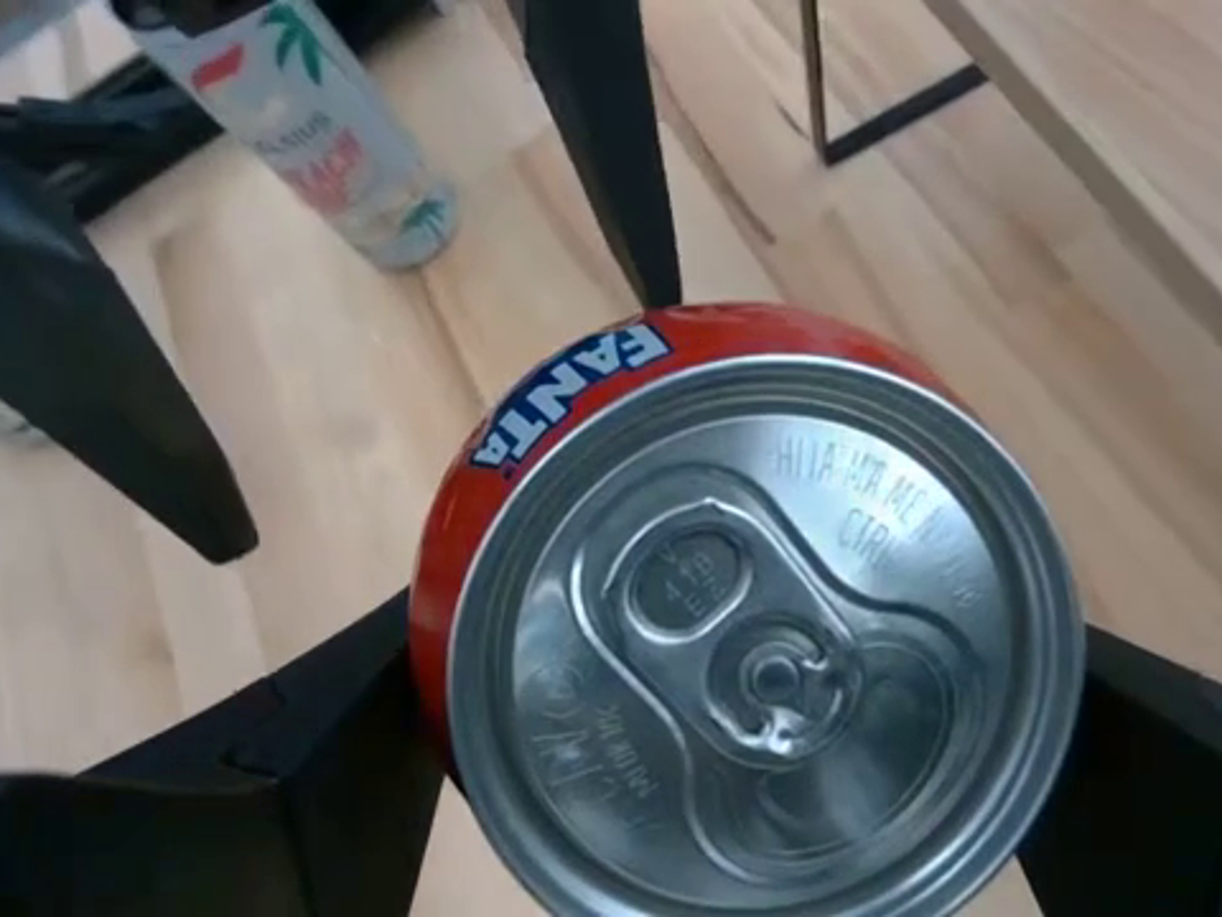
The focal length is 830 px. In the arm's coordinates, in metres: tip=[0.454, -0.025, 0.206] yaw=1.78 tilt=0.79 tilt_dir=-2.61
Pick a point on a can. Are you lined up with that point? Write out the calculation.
Can: pixel (749, 635)
Where the gripper would land if lowered vertically: (715, 603)
Offset right in the image ~ 0.010 m
Offset up in the image ~ -0.010 m
Image right, in the arm's axes = (cos(yaw), sin(yaw)) = (cos(1.78), sin(1.78)) = (-0.208, 0.978)
Image up, in the arm's axes = (-sin(yaw), cos(yaw)) = (-0.978, -0.208)
Move = offset right * image right + offset up * image up = 0.010 * (-0.208, 0.978) + (-0.010) * (-0.978, -0.208) = (0.008, 0.012) m
New position = tip + move = (0.454, -0.025) + (0.008, 0.012) = (0.462, -0.013) m
Length of the move = sqrt(0.008**2 + 0.012**2) = 0.014 m
Lined up (within 0.02 m)? 0.014 < 0.02, so yes
